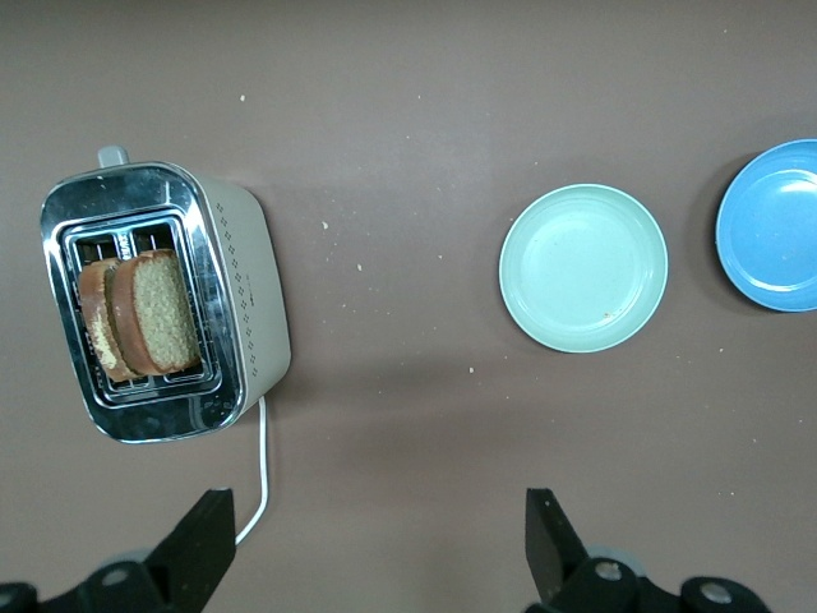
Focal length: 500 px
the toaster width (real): 21.4 cm
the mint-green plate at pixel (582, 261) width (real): 19.9 cm
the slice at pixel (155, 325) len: 10.1 cm
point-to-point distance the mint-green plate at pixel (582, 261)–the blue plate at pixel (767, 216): 22.3 cm
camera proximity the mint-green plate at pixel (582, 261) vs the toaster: the toaster
